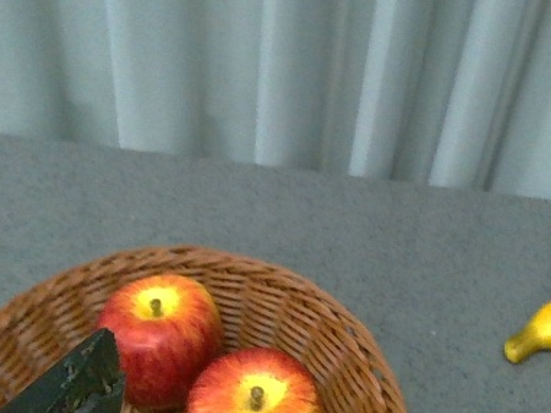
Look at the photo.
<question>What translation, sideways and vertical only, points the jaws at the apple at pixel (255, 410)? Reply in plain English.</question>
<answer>I'd say 2.9 cm left and 15.0 cm down.</answer>
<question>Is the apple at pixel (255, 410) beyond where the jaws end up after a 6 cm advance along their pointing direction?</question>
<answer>Yes</answer>
